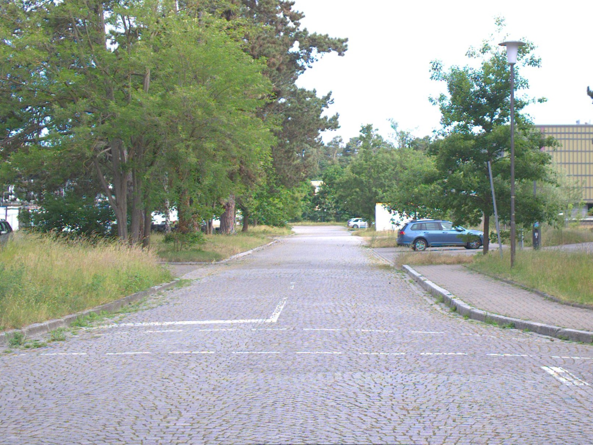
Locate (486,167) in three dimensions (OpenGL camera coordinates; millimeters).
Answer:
(6130, 1750, -40785)

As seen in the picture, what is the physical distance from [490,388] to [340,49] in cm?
4644

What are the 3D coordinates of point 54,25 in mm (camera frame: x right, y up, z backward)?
(-8862, 7182, -46686)

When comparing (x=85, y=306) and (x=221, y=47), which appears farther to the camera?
(x=221, y=47)

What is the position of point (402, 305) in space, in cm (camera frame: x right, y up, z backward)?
(185, -144, -2227)

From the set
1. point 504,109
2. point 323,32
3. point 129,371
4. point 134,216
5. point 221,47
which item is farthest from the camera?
point 323,32

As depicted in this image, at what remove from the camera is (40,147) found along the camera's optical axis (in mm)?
53913

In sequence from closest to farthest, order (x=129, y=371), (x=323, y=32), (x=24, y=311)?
(x=129, y=371), (x=24, y=311), (x=323, y=32)

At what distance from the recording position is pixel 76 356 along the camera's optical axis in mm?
13893

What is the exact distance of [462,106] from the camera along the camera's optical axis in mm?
41946

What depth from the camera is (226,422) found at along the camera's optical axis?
9.26m

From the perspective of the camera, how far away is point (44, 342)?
15.5 metres

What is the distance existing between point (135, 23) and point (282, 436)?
3772 centimetres

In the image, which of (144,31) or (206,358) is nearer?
(206,358)

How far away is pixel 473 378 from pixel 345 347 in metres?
2.97

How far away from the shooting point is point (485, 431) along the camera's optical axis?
8.98 m

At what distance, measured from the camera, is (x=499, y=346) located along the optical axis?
15222 millimetres

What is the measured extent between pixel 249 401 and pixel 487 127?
33.2m

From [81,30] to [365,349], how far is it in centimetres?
3880

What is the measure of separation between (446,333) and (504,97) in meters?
24.5

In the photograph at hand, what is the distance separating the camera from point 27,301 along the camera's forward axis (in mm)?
17790

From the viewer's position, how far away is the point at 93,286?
22.8m

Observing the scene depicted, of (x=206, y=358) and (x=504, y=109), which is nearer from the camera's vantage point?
(x=206, y=358)
